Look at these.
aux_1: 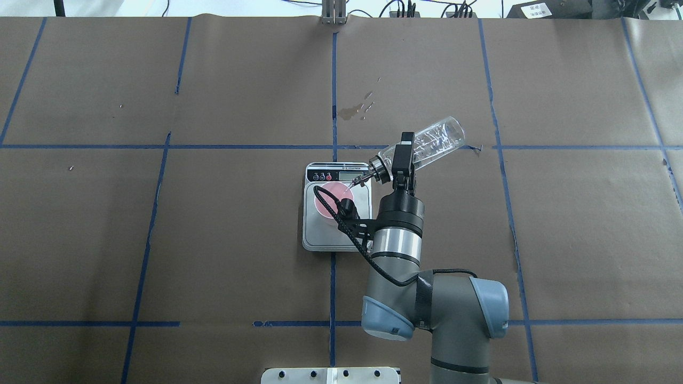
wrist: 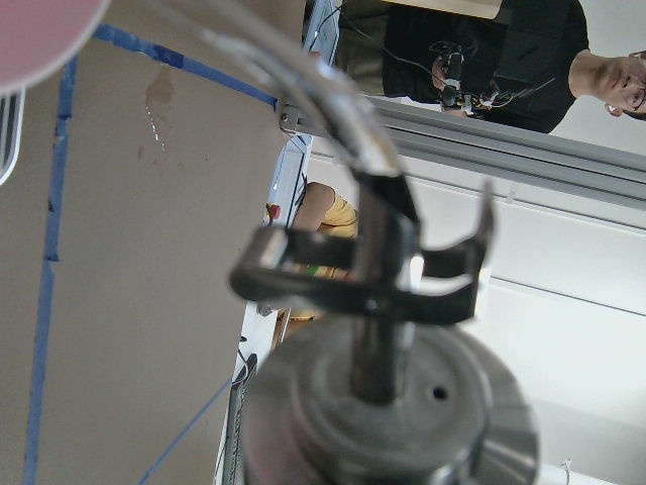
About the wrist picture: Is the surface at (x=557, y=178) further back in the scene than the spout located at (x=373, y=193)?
Yes.

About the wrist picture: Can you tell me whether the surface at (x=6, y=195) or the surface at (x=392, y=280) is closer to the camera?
The surface at (x=392, y=280).

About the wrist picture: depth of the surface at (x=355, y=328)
6.0 in.

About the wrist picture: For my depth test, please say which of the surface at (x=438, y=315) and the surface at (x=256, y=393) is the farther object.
The surface at (x=256, y=393).

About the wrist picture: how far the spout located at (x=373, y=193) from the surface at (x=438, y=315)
1.6 in.

